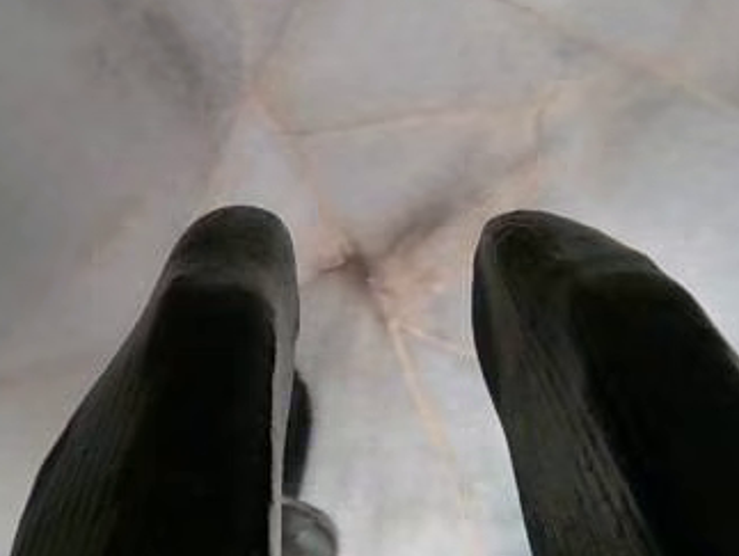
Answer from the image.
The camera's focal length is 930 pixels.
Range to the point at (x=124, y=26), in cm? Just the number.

63.3

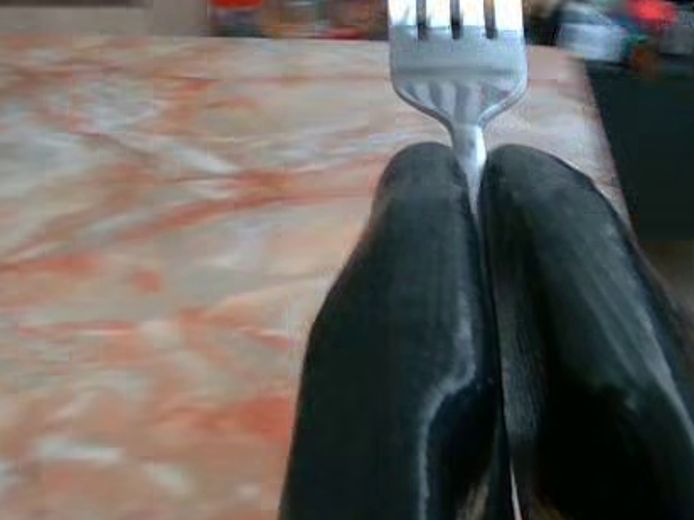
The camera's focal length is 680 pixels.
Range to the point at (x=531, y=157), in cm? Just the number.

8.7

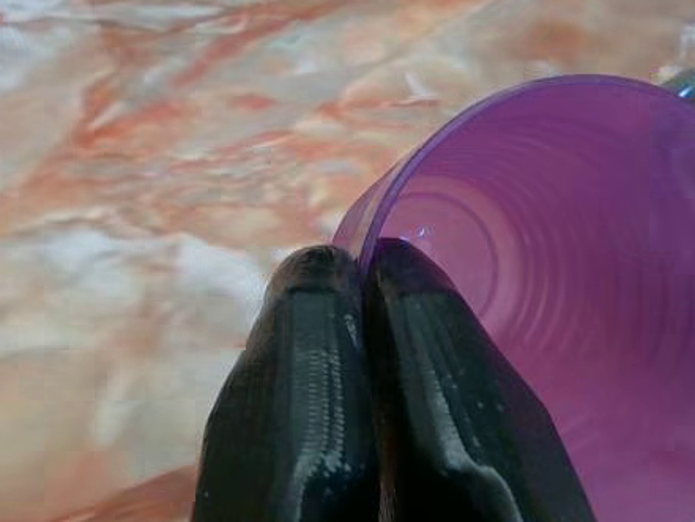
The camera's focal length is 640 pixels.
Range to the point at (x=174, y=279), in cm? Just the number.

24.6

